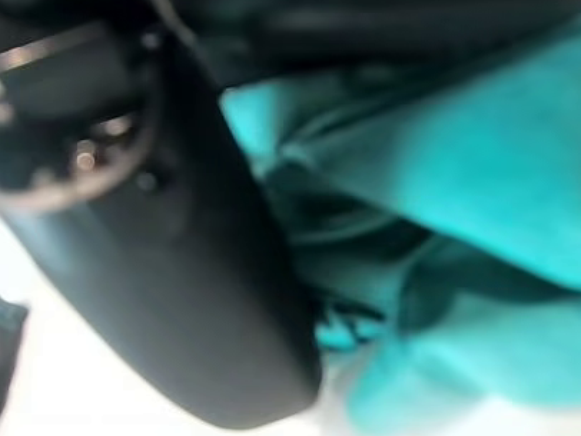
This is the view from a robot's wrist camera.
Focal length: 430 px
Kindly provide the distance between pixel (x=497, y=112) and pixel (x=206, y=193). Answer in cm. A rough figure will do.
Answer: ~5 cm
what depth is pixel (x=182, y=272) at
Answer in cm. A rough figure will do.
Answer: Roughly 7 cm.
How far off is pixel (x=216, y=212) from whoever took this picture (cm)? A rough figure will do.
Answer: 7 cm.
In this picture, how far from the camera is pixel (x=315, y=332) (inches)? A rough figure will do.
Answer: That's 4 in.
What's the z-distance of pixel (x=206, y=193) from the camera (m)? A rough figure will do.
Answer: 0.06 m, roughly.
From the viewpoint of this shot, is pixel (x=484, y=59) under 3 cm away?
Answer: No
